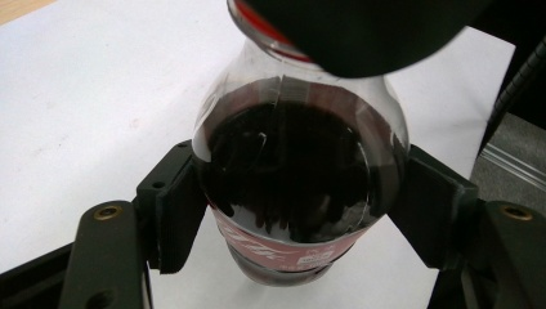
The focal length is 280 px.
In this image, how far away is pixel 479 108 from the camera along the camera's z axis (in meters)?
0.298

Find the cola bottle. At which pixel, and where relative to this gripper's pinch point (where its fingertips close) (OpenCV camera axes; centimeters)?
(296,174), offset (-0.4, 0.3, -4.1)

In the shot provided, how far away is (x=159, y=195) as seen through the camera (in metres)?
0.071

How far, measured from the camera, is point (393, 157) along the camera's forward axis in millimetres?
78

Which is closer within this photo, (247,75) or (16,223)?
(247,75)

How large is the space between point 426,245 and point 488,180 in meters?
0.998

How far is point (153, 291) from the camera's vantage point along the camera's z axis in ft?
0.608

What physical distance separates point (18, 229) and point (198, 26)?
0.870ft

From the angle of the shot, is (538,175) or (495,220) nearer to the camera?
(495,220)

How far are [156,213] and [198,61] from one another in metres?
0.264

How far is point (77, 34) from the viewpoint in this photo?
1.018 feet

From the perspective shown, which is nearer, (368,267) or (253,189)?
(253,189)

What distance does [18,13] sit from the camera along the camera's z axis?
0.322 metres

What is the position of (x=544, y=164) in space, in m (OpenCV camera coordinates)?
(0.882, 0.031, 0.905)

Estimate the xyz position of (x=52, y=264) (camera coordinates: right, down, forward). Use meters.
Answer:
(-0.048, 0.024, 0.060)

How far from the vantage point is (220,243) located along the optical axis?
205 mm

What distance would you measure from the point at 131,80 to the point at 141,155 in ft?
0.302

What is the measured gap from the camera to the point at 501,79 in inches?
12.84
